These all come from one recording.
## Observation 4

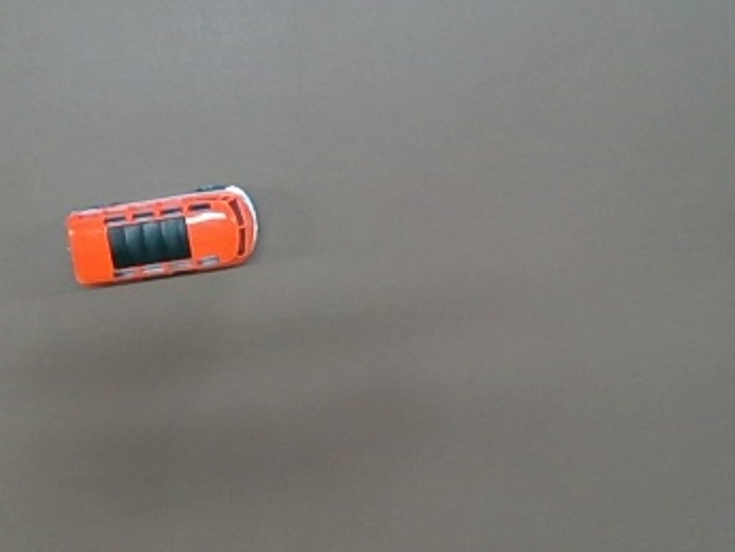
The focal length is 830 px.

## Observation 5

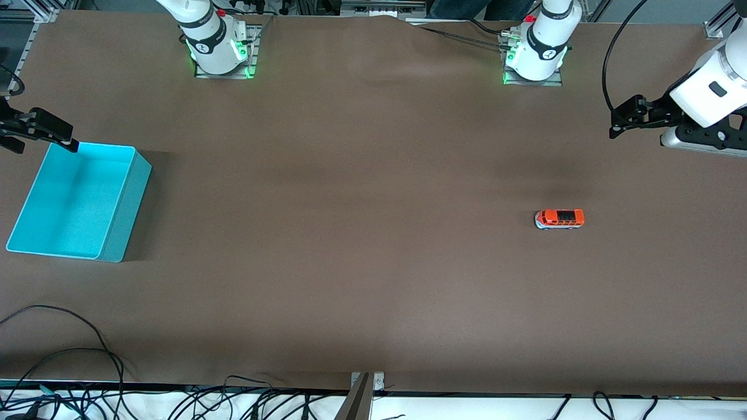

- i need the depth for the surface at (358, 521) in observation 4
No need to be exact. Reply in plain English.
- I'd say 0.61 m.
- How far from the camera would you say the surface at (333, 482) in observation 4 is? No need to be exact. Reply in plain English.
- Looks like 0.61 m.
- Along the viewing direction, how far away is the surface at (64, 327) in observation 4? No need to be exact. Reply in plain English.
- Roughly 0.56 m.
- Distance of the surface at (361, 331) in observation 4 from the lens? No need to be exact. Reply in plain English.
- Roughly 0.59 m from the viewpoint.
